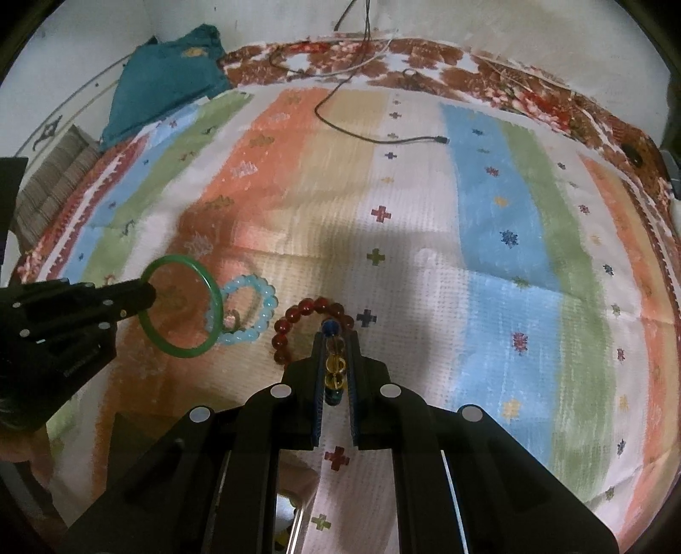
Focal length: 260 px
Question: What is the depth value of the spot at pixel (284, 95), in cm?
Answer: It's 42.3 centimeters away.

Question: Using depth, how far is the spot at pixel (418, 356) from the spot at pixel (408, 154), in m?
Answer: About 0.254 meters.

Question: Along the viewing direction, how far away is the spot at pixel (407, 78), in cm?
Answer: Around 45.5 centimeters.

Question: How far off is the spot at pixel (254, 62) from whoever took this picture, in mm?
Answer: The depth is 546 millimeters.

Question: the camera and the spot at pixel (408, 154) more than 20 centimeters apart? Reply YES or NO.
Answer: YES.

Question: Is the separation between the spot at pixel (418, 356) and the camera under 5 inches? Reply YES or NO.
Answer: NO.

